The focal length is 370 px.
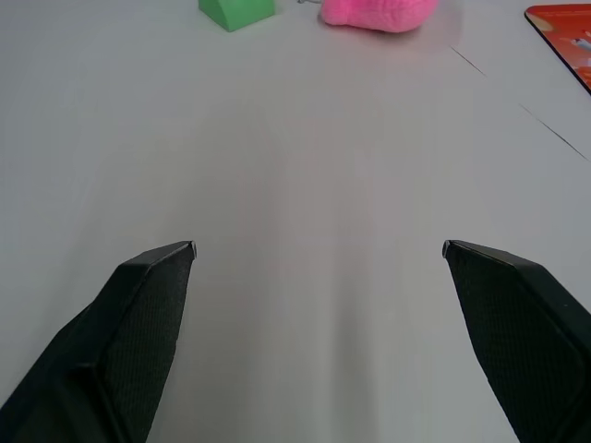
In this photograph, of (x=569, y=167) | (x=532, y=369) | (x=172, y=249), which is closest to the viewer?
(x=532, y=369)

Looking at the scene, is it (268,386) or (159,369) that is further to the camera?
(268,386)

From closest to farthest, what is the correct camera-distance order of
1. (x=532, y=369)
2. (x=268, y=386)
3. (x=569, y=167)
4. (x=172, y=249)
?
(x=532, y=369) < (x=172, y=249) < (x=268, y=386) < (x=569, y=167)

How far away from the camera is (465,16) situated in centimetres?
36.0

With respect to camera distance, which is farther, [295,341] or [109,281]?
[295,341]

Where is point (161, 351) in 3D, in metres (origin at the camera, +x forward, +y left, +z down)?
(0.075, 0.027, 0.027)

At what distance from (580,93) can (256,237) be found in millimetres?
291

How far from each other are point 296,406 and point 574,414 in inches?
4.51

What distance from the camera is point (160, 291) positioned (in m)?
0.08

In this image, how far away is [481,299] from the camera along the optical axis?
0.08 meters

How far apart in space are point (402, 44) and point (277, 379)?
0.29m

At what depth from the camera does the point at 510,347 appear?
0.235ft

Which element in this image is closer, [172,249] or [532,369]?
[532,369]

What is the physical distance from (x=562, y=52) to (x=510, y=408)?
0.37m

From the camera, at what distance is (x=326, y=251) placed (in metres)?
0.20

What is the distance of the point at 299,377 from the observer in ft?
0.52

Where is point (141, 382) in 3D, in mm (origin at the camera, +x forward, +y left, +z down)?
(66, 27, 29)

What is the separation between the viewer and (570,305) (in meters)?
0.06

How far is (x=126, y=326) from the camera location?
6.2cm

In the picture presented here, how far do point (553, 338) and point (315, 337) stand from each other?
0.12 meters

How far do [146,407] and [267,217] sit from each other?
0.477ft

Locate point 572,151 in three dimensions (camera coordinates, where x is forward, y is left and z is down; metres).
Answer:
(0.249, -0.195, -0.048)

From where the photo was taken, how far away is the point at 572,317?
0.06 m
